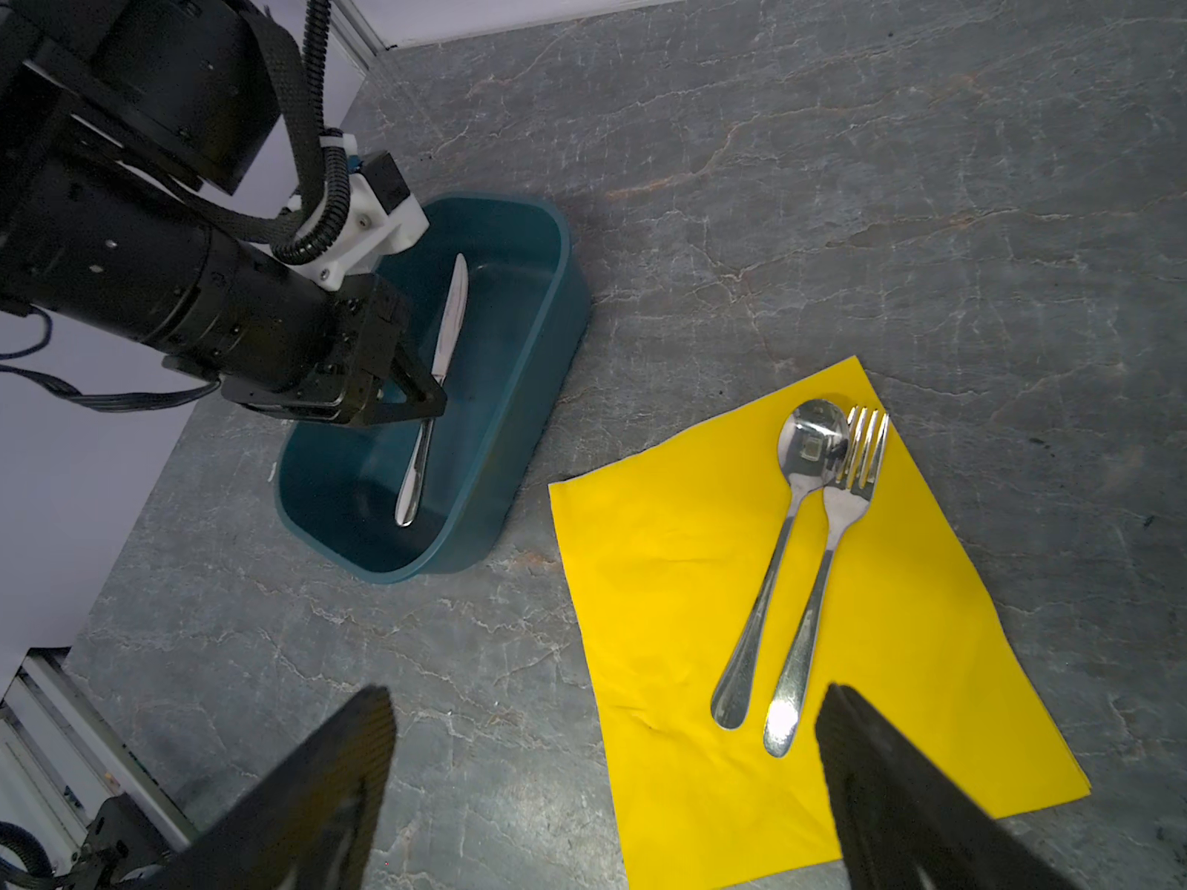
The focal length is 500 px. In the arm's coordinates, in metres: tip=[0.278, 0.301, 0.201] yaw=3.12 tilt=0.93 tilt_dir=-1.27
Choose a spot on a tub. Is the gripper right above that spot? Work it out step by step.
Tub: at (539, 331)
Where the gripper would land: (741, 672)
Offset right in the image ≈ -0.084 m
Offset up in the image ≈ 0.169 m
Image right, in the arm's axes = (cos(yaw), sin(yaw)) = (cos(3.12), sin(3.12)) = (-1.000, 0.022)
Image up, in the arm's axes = (-sin(yaw), cos(yaw)) = (-0.022, -1.000)
Move = offset right * image right + offset up * image up = -0.084 * (-1.000, 0.022) + 0.169 * (-0.022, -1.000) = (0.080, -0.171) m
New position = tip + move = (0.278, 0.301) + (0.080, -0.171) = (0.358, 0.130) m
Length of the move = sqrt(0.080^2 + (-0.171)^2) = 0.189 m
Lined up (within 0.02 m)? 0.189 >= 0.02, so no
